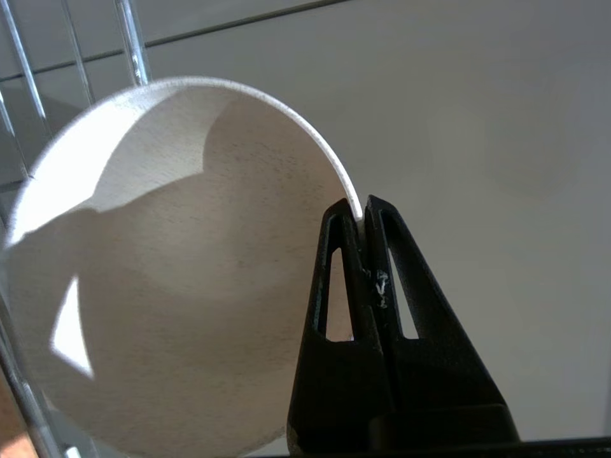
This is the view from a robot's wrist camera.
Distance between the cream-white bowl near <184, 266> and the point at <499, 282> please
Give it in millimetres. roughly 176 millimetres
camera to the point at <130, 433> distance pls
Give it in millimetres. 152 millimetres.
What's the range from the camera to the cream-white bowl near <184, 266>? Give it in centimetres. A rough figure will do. The depth is 18 centimetres.
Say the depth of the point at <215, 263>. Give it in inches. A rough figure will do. About 7 inches from the camera.
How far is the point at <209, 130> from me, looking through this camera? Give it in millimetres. 163 millimetres from the camera.
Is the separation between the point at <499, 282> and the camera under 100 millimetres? no
